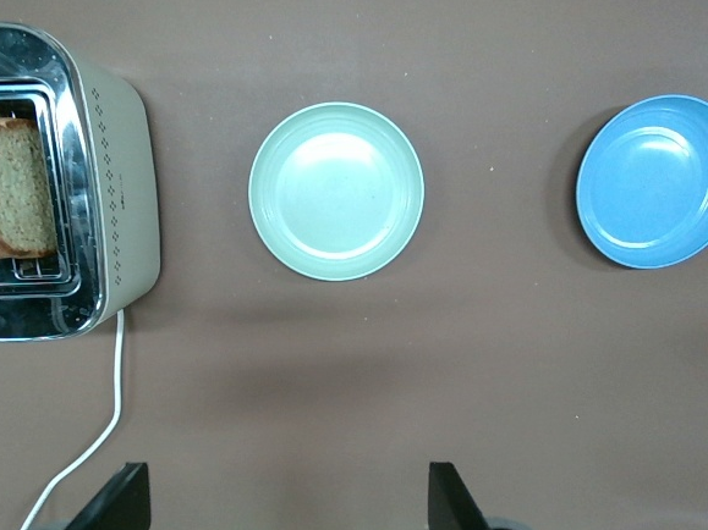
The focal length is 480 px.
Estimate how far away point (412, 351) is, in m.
0.610
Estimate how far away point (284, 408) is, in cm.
62.0
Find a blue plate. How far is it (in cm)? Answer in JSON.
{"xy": [643, 169], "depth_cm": 56.0}
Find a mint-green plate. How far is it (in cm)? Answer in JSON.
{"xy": [336, 189], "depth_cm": 55.6}
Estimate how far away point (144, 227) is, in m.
0.500
